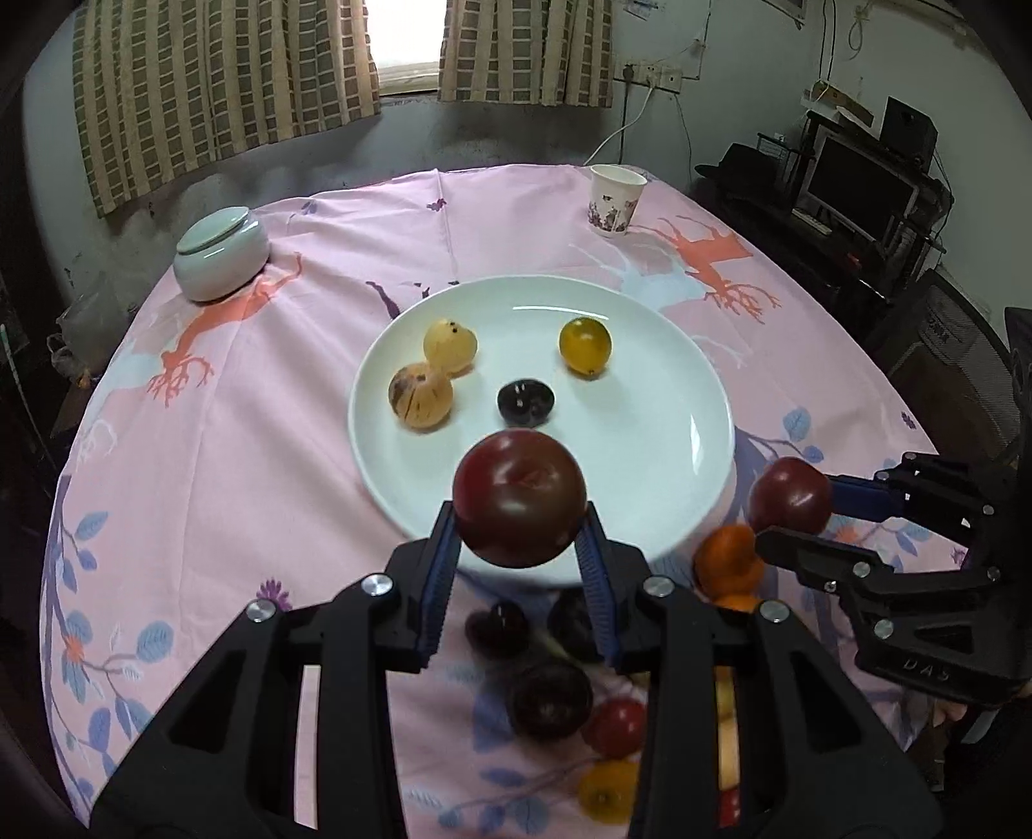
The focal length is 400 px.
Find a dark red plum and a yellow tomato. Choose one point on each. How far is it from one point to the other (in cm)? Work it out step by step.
Dark red plum: pixel (520, 497), depth: about 9.8 cm
Yellow tomato: pixel (585, 346), depth: about 27.6 cm
Difference in the image plane: about 8.3 cm
Depth difference = 27.6 - 9.8 = 17.8 cm
Distance = sqrt(difference in the image plane^2 + depth difference^2) = sqrt(8.3^2 + 17.8^2) = 19.6 cm
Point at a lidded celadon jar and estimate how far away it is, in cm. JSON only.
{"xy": [221, 252], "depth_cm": 34.1}
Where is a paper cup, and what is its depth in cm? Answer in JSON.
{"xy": [615, 191], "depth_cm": 41.2}
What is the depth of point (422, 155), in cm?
92.3
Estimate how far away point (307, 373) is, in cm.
29.2
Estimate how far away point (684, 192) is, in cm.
118.5
